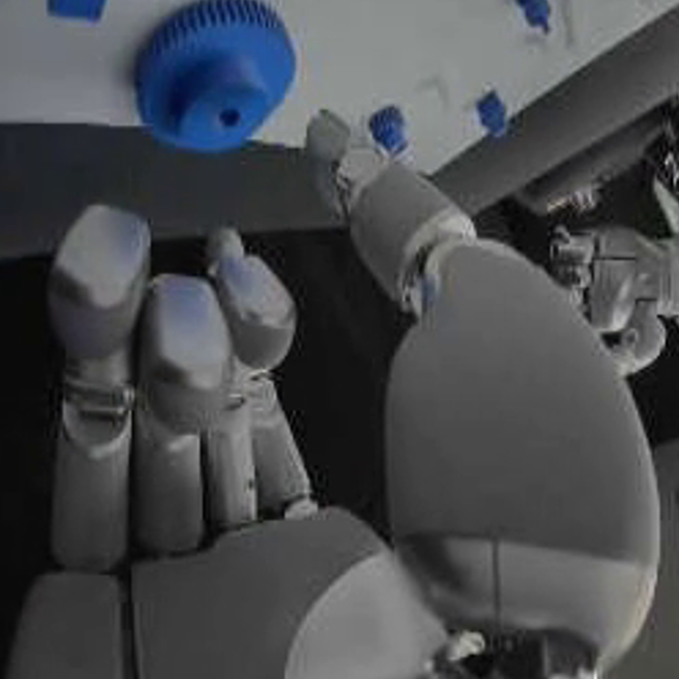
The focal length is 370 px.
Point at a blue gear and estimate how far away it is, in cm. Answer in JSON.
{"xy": [217, 67], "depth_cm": 11.2}
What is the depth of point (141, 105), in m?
0.12
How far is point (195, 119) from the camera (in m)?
0.12
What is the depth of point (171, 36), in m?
0.10
